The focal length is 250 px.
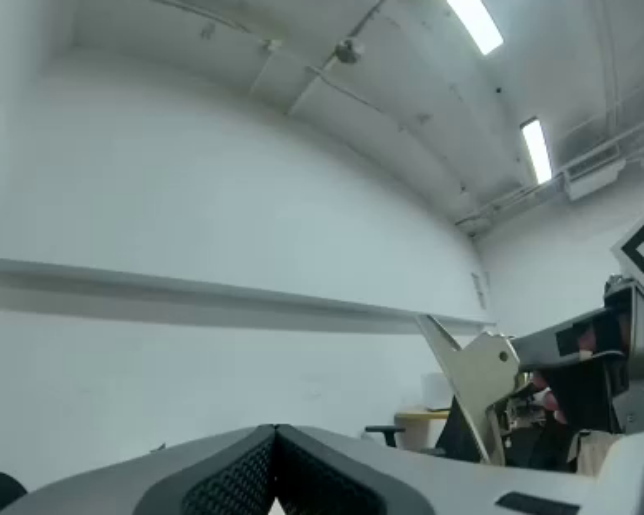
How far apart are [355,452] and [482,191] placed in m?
4.29

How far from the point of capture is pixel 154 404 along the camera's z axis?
29.83 inches

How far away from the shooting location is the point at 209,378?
0.96 meters

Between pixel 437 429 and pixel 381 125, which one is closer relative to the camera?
pixel 437 429

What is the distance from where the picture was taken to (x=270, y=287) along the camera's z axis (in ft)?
3.97

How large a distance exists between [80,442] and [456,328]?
11.869ft

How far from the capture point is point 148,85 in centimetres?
128.0

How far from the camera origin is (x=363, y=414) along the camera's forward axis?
1.46 meters

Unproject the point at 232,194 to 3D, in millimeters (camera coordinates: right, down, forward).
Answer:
(-481, -360, 1318)

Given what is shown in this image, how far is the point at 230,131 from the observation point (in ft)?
5.11

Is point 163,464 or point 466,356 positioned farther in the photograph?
point 466,356

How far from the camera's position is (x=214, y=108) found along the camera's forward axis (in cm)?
156.6

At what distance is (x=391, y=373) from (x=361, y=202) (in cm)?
144.2

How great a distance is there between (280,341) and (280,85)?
197.8 centimetres

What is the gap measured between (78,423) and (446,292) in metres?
3.19

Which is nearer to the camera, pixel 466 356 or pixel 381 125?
pixel 466 356

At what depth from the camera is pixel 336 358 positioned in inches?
59.82

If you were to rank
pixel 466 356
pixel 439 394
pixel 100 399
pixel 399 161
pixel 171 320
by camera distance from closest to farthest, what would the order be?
1. pixel 466 356
2. pixel 100 399
3. pixel 171 320
4. pixel 439 394
5. pixel 399 161

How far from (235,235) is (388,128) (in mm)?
2052

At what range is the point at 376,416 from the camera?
153.6 cm

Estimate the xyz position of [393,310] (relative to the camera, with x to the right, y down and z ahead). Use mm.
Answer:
(568, 405, 1939)

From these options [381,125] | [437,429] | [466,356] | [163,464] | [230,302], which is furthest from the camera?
[381,125]

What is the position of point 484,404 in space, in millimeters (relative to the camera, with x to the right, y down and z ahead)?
(148, 121, 182)
